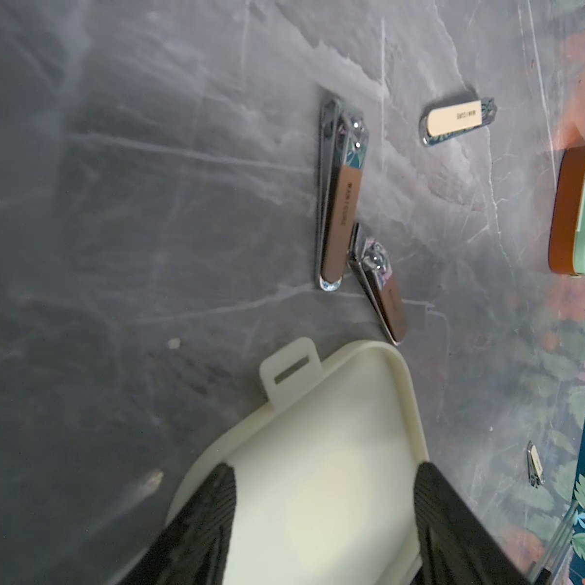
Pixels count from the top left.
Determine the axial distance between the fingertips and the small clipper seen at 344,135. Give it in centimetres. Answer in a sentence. To be level with the small clipper seen at 344,135, the gripper must still advance 5.5 cm.
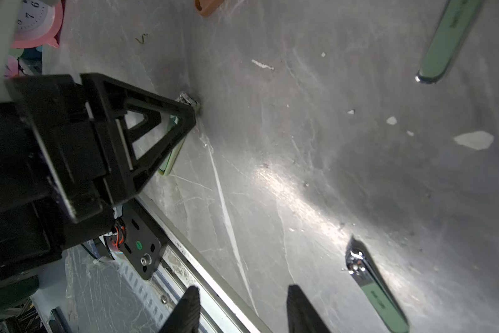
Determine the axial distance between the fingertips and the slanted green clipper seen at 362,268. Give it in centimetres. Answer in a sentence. To be level with the slanted green clipper seen at 362,268, the gripper must still advance 3.7 cm.
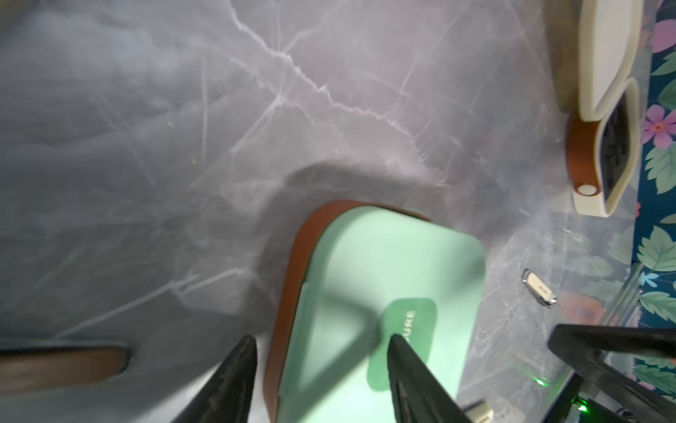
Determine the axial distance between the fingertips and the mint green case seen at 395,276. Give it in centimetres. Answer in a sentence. To be level with the mint green case seen at 395,276, the gripper must still advance 0.9 cm.
